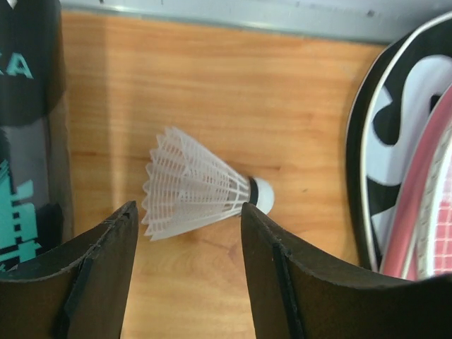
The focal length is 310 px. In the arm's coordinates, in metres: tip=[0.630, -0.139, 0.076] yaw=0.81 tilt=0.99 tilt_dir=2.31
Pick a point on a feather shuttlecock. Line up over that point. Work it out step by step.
Feather shuttlecock: pixel (198, 191)
Going straight down, the gripper lands at: (183, 207)
Gap right in the picture ≈ 0.009 m
Gap up in the picture ≈ 0.010 m
Picture right, in the arm's axes = (cos(yaw), sin(yaw)) = (cos(0.81), sin(0.81)) = (0.689, 0.724)
Picture up, in the arm's axes = (-sin(yaw), cos(yaw)) = (-0.724, 0.689)
Move = gap right × picture right + gap up × picture up = 0.009 × (0.689, 0.724) + 0.010 × (-0.724, 0.689) = (-0.001, 0.013) m
Goal = tip + move = (0.630, -0.139) + (-0.001, 0.013) = (0.629, -0.126) m
Distance to move = √((-0.001)² + 0.013²) = 0.013 m
Lined up before the move (within 0.02 m)? 0.013 < 0.02, so yes
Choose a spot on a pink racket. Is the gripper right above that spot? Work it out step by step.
Pink racket: pixel (397, 268)
Going straight down, the gripper lands at: (183, 207)
Gap right in the picture ≈ 0.130 m
Gap up in the picture ≈ -0.035 m
Picture right, in the arm's axes = (cos(yaw), sin(yaw)) = (cos(0.81), sin(0.81)) = (0.689, 0.724)
Picture up, in the arm's axes = (-sin(yaw), cos(yaw)) = (-0.724, 0.689)
Move = gap right × picture right + gap up × picture up = 0.130 × (0.689, 0.724) + (-0.035) × (-0.724, 0.689) = (0.115, 0.070) m
Goal = tip + move = (0.630, -0.139) + (0.115, 0.070) = (0.745, -0.069) m
Distance to move = √(0.115² + 0.070²) = 0.135 m
Lined up (within 0.02 m)? 0.135 ≥ 0.02, so no
